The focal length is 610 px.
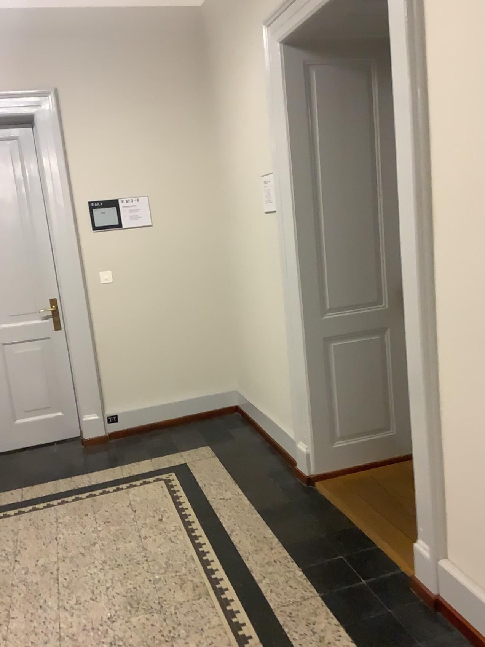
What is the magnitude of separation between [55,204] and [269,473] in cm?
238

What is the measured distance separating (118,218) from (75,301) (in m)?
0.67

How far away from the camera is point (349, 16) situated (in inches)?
103

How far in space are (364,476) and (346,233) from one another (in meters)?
1.34

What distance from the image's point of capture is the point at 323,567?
260cm

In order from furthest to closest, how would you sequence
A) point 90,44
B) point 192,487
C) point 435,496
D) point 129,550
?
1. point 90,44
2. point 192,487
3. point 129,550
4. point 435,496

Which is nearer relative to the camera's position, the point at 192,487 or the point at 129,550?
the point at 129,550

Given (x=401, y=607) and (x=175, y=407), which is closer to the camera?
(x=401, y=607)

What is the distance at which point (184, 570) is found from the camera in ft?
8.83

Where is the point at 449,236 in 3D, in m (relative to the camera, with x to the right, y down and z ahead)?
(0.66, -0.28, 1.93)

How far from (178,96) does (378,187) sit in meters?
1.85

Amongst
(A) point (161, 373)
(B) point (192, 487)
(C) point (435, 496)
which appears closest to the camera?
(C) point (435, 496)

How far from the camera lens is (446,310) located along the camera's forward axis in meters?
2.00

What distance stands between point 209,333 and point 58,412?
1.28 m

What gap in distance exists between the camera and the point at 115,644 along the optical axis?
2264mm

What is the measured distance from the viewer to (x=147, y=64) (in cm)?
426

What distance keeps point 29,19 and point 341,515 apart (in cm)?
366

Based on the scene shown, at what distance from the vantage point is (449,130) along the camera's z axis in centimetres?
186

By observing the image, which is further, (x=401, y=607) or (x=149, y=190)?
(x=149, y=190)

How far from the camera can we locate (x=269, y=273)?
3.61m

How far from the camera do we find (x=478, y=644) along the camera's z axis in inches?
79.8

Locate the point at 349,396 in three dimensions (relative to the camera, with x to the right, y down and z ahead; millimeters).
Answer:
(601, 406, 3404)

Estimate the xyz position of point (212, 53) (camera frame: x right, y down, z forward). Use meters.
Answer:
(-0.21, -1.90, 4.26)
